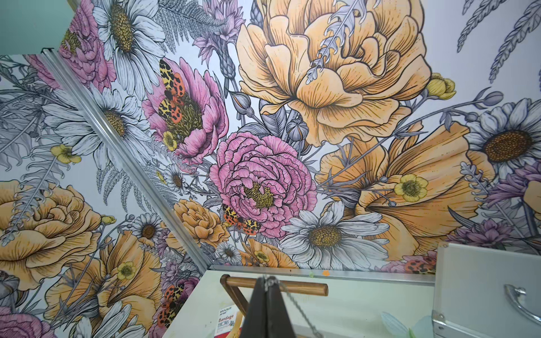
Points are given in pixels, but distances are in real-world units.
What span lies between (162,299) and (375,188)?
2.844 ft

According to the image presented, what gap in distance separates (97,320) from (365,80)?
96.2 centimetres

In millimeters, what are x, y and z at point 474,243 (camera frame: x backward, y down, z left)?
(-412, 135, -457)

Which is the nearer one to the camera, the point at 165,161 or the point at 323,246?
the point at 323,246

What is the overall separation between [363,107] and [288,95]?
0.151m

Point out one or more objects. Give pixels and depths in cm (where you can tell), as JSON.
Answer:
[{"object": "rod", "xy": [305, 288], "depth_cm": 32.1}, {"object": "thin silver necklace", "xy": [295, 304]}]

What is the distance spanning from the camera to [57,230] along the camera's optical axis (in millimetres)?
562

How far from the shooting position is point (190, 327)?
0.665 meters

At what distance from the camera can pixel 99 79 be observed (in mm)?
603

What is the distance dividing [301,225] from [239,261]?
0.388 m

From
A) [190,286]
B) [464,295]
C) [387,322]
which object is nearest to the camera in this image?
[464,295]

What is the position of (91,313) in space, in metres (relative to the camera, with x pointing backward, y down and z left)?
(-0.593, 0.401, 0.546)

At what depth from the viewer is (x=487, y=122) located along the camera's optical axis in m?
0.310

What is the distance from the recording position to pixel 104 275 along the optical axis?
63.5 cm

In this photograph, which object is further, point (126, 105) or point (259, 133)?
point (126, 105)

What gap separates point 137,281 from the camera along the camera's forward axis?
70.9cm

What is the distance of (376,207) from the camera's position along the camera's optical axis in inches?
18.05

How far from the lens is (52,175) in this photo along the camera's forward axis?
1.883 ft
